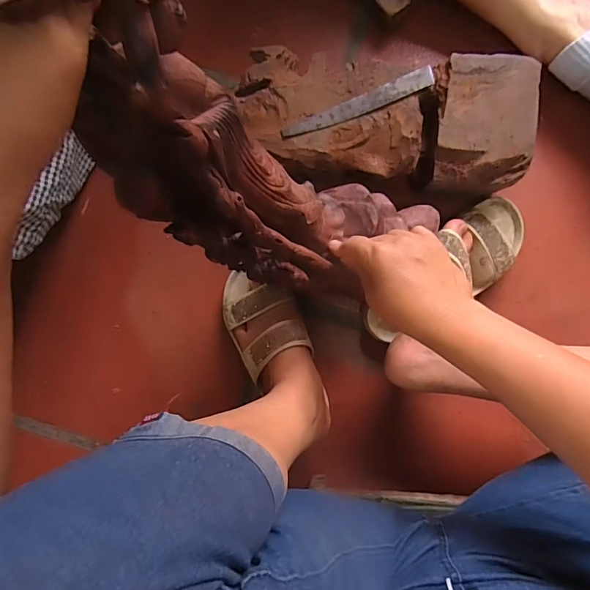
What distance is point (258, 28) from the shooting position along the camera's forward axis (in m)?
0.536

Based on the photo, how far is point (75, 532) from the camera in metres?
0.147

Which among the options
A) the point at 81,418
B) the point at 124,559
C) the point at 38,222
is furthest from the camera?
the point at 81,418

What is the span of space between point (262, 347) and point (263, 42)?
0.406 metres

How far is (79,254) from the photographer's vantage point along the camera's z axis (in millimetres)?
542

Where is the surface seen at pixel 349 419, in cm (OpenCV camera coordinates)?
(7.0, 16.0, 52.6)

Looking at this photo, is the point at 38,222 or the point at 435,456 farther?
the point at 435,456

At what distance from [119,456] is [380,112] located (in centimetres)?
41.3

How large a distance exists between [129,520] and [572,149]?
625 millimetres

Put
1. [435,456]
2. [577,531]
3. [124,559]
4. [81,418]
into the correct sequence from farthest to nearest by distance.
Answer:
[81,418], [435,456], [577,531], [124,559]

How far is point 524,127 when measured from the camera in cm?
43.5

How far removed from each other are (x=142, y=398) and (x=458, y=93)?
1.733ft

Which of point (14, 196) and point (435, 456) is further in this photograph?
point (435, 456)

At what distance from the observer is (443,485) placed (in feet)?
1.585

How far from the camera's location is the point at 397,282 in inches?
12.93

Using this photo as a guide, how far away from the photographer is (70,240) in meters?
0.538

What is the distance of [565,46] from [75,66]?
0.543 meters

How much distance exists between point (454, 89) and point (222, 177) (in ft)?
1.043

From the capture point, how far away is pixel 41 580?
0.421 ft

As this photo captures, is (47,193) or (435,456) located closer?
(47,193)

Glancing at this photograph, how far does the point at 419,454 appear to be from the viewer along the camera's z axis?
0.502 meters

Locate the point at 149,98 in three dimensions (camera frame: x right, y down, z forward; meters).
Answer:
(-0.067, -0.091, 0.189)

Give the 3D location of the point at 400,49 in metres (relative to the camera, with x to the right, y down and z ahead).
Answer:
(0.138, -0.320, 0.534)
